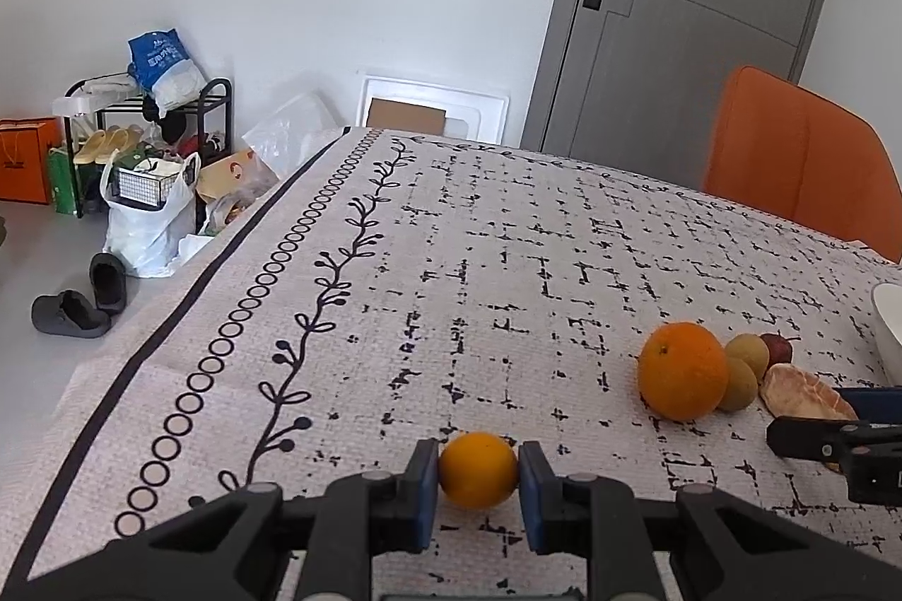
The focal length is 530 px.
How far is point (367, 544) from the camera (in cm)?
7.7
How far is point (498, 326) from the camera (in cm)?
24.6
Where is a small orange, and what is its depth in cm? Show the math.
Pixel: (684, 369)
Edge pixels: (683, 322), (683, 421)
Span in pixels = 421 - 322 = 99 px
True span: about 4.2 cm
Distance = focal length * true span / span in pixels = 530 * 4.2 / 99 = 22.5 cm
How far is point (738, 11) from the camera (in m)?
1.340
